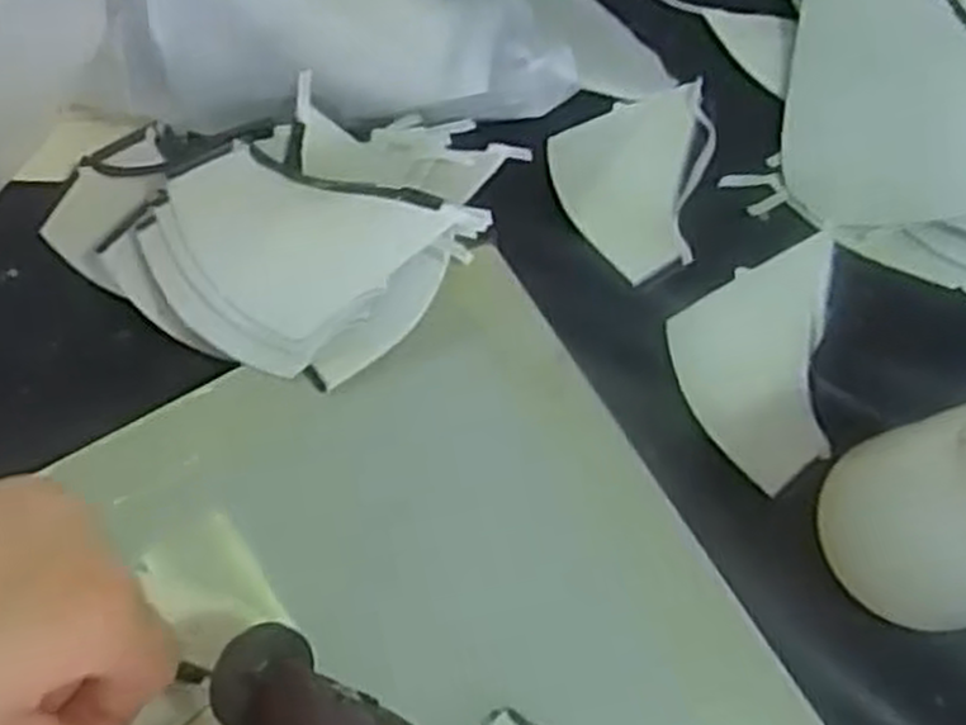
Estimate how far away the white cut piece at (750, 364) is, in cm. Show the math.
Edges: (780, 253), (775, 495)
Physical span ≈ 8.7 cm
Span in pixels = √((780 - 775)² + (495 - 253)²) = 242 px
Focal length ≈ 1000 px
Distance = focal length · physical span / span in pixels = 1000 · 8.7 / 242 = 36.0 cm
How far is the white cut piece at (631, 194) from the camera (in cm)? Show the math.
Edges: (617, 103), (668, 266)
Physical span ≈ 6.5 cm
Span in pixels = √((668 - 617)² + (266 - 103)²) = 171 px
Distance = focal length · physical span / span in pixels = 1000 · 6.5 / 171 = 38.0 cm
